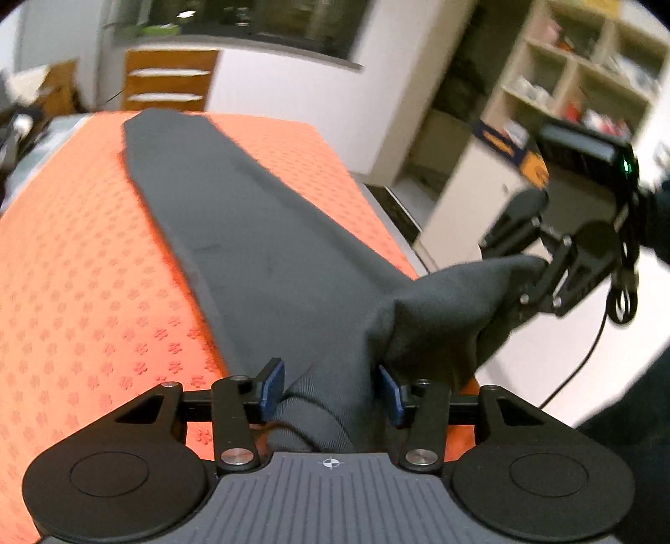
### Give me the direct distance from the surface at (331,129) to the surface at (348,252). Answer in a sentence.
Taking depth into account, the surface at (331,129) and the surface at (348,252) are 78.5 in apart.

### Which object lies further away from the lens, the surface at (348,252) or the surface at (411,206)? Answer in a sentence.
Given the surface at (348,252) and the surface at (411,206), the farther one from the lens is the surface at (411,206).

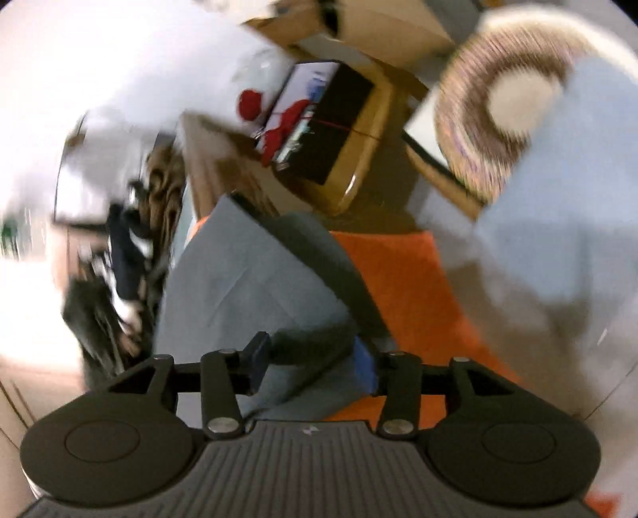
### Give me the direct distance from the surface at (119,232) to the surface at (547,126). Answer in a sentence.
Taking depth into account, the surface at (119,232) and the surface at (547,126) are 24.4 in apart.

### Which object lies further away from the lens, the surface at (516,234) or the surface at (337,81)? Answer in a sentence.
Given the surface at (516,234) and the surface at (337,81), the farther one from the lens is the surface at (337,81).

